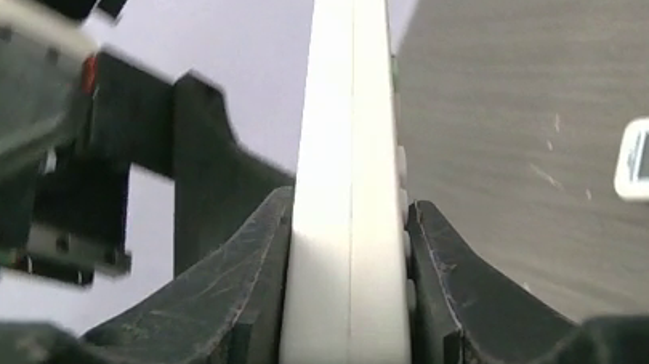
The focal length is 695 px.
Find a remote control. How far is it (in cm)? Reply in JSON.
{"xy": [352, 103], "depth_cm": 14.5}
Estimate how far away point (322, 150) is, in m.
0.133
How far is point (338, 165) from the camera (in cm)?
12.9
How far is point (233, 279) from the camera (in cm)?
9.7
